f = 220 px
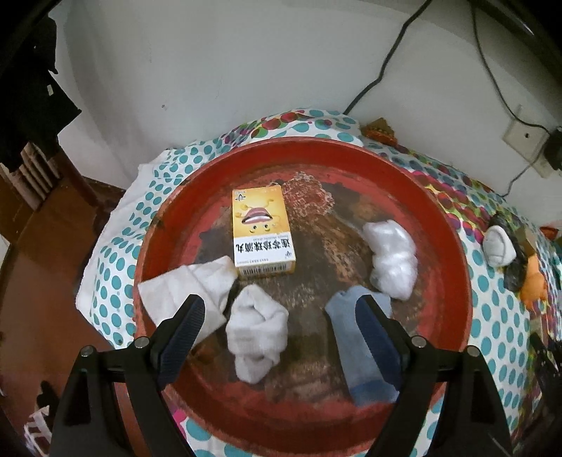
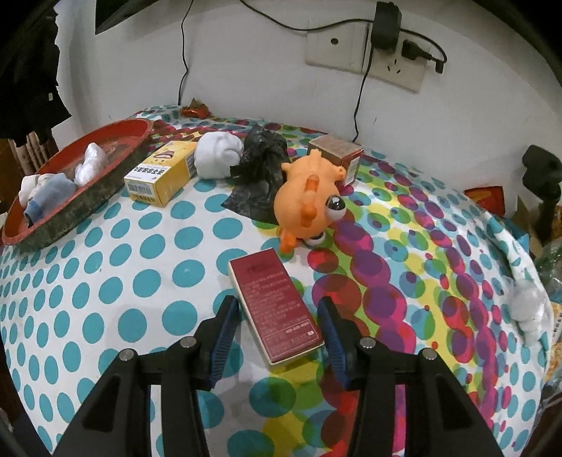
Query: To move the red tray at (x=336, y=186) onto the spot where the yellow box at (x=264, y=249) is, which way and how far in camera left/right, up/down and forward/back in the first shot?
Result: Left 8.4 centimeters, then down 7.4 centimeters, then back 7.8 centimeters.
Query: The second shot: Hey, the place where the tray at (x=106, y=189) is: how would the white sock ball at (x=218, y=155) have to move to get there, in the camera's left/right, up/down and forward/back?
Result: Left 14.2 centimeters, then down 1.9 centimeters, then forward 0.2 centimeters.
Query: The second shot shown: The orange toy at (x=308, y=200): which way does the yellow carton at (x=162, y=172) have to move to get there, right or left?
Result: Right.
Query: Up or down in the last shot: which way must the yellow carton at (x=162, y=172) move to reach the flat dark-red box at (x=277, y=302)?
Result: Down.
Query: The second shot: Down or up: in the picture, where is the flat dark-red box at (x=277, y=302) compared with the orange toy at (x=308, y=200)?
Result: Down.
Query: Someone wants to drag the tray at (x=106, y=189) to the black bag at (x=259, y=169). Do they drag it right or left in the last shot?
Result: Right.
